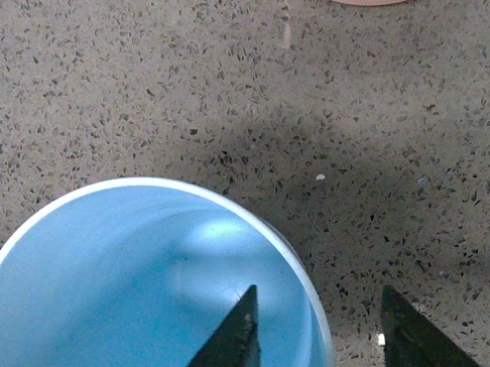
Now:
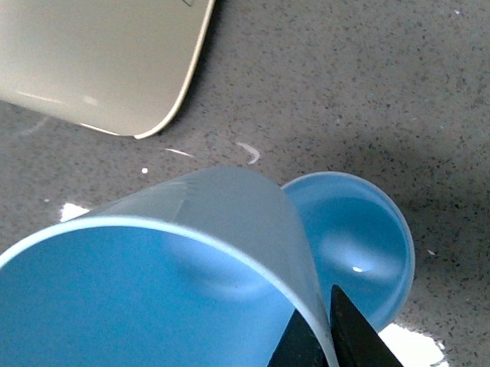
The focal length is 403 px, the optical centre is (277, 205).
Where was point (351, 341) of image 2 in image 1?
on the gripper
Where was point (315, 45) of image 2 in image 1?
out of view
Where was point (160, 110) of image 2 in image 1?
out of view
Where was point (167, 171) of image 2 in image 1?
out of view
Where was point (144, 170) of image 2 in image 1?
out of view
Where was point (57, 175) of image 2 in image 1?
out of view
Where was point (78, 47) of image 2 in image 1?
out of view
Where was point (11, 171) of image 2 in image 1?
out of view
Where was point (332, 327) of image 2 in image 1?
on the gripper
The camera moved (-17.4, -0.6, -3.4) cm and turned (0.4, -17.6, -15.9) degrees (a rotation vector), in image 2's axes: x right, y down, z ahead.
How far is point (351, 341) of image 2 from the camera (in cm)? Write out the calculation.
Same point in image 1: it moves with the camera, so can't triangulate
Estimated depth ≈ 7.7 cm
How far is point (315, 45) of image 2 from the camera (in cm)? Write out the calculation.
Same point in image 1: out of view, so can't triangulate
Estimated depth ≈ 27.9 cm
